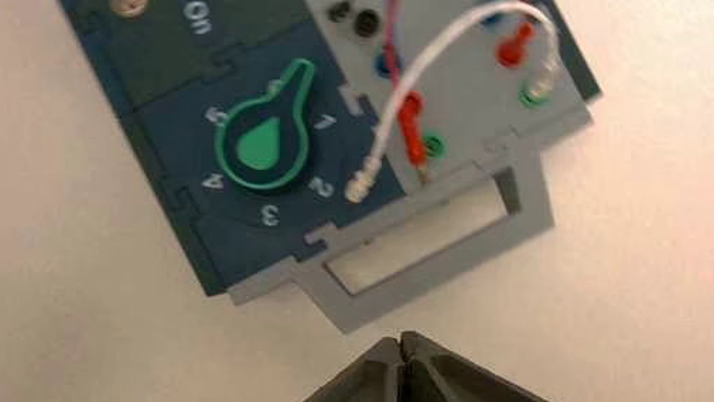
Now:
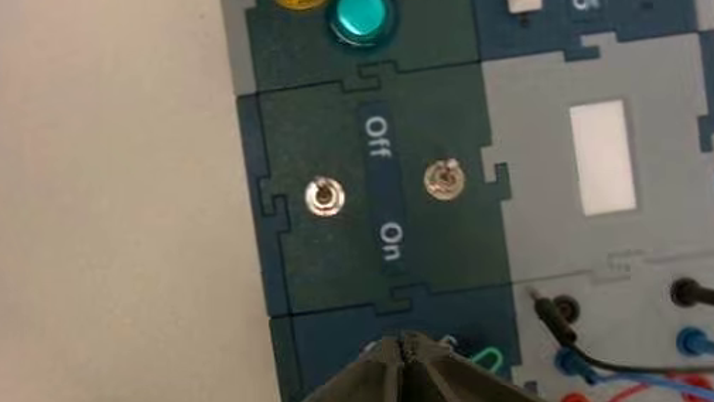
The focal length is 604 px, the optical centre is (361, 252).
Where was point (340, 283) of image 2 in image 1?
[167, 68]
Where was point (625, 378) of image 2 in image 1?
[437, 58]
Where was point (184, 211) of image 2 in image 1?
[59, 109]
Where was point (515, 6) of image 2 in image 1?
out of view
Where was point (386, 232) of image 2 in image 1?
[192, 11]
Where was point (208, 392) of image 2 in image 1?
[131, 260]
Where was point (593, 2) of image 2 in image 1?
out of view
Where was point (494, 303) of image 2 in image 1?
[304, 39]
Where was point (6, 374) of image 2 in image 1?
out of view
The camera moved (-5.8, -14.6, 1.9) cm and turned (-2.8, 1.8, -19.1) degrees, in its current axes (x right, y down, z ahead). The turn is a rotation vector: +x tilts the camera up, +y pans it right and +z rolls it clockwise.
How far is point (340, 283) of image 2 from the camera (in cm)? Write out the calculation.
Match in image 1: (167, 68)
Lens distortion: small
Corrected for the turn = (167, 68) rotated by (2.8, -1.8, 19.1) degrees = (221, -25)
Parallax in y = -25 - 283 = -308 px
Pixels from centre = -25 - 252 = -277 px
Depth = (focal length · move down - pixels from centre · move ahead) / parallax = (604 · (-14.6) - (-277) · 1.9) / (-308) = (-8818.4 - (-526.3)) / (-308) = -8292.1 / (-308) = 26.9 cm
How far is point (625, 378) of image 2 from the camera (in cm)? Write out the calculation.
Match in image 1: (437, 58)
Lens distortion: small
Corrected for the turn = (437, 58) rotated by (2.8, -1.8, 19.1) degrees = (484, 60)
Parallax in y = 60 - 378 = -318 px
Pixels from centre = 60 - 252 = -192 px
Depth = (focal length · move down - pixels from centre · move ahead) / parallax = (604 · (-14.6) - (-192) · 1.9) / (-318) = (-8818.4 - (-364.8)) / (-318) = -8453.6 / (-318) = 26.6 cm
